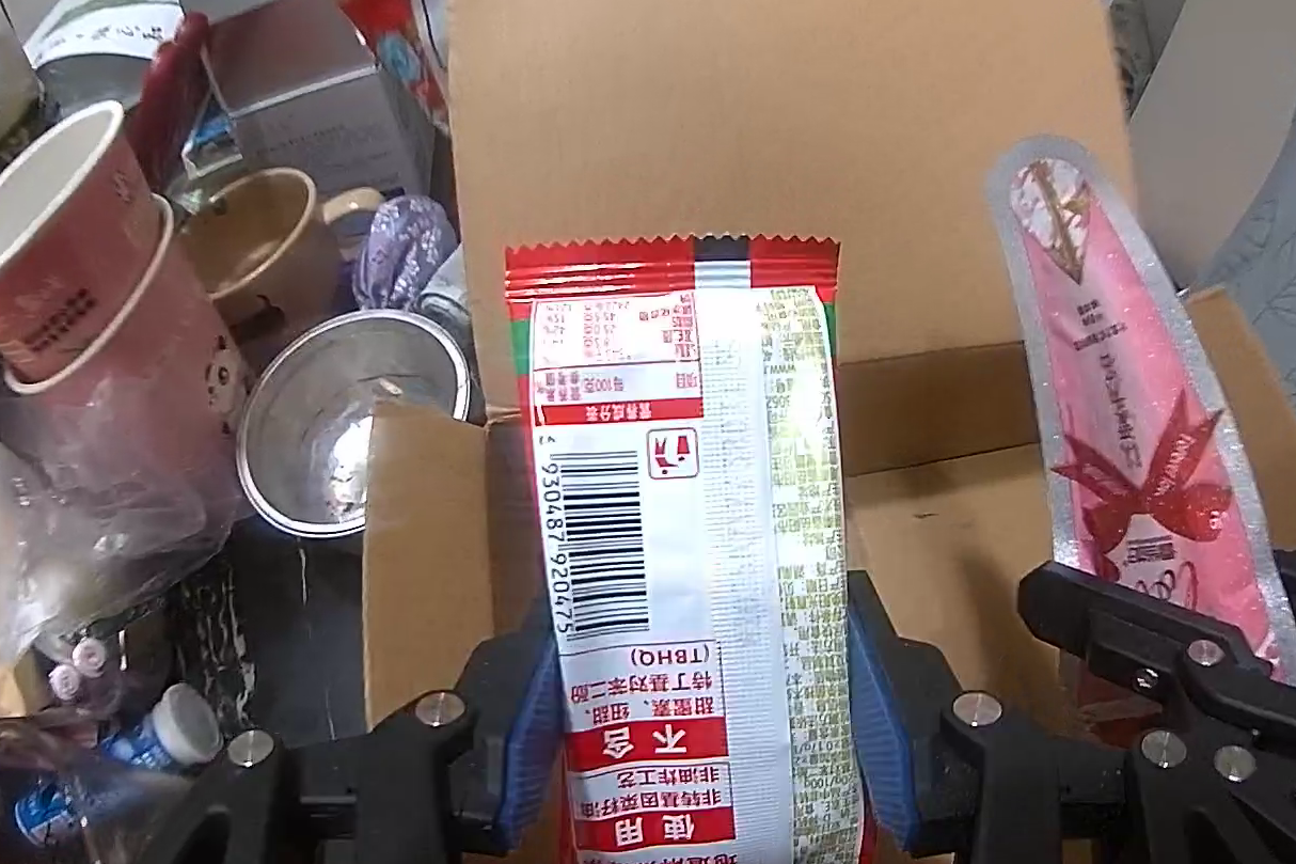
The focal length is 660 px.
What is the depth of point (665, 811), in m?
0.094
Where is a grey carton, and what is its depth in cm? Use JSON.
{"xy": [310, 96], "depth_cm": 24.5}
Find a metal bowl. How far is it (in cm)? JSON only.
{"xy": [347, 427], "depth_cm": 24.8}
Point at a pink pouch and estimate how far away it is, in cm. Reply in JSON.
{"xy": [1132, 427], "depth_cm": 10.5}
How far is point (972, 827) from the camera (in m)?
0.059
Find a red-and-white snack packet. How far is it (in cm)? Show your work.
Pixel: (689, 503)
Endpoints: (550, 605), (845, 590)
Apparent size = √((845 − 550)² + (605 − 590)²) = 295 px
True size ≈ 4.7 cm
Depth = focal length × true size / apparent size = 660 × 4.7 / 295 = 10.5 cm
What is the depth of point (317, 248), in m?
0.244
